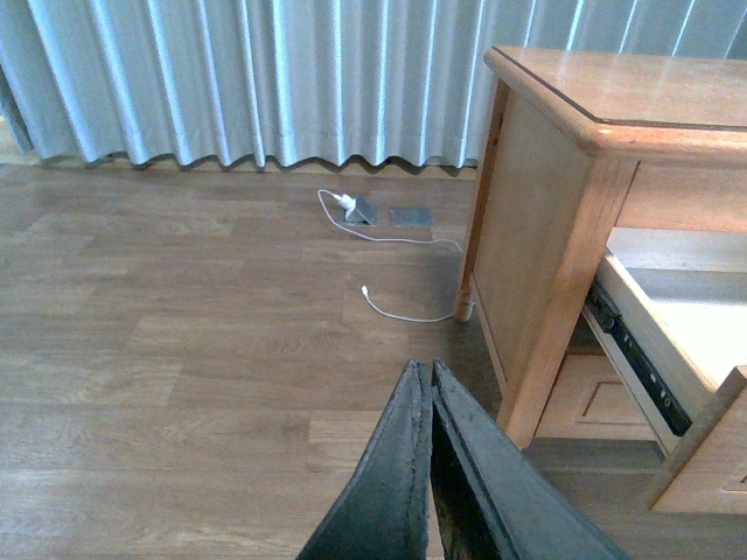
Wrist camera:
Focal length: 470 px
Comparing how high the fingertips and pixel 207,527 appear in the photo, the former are higher.
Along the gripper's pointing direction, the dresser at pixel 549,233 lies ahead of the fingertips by 36.5cm.
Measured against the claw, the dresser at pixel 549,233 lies right.
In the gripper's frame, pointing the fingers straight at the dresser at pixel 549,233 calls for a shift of 17.3cm to the right and 12.3cm down.
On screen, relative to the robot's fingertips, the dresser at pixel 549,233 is higher.
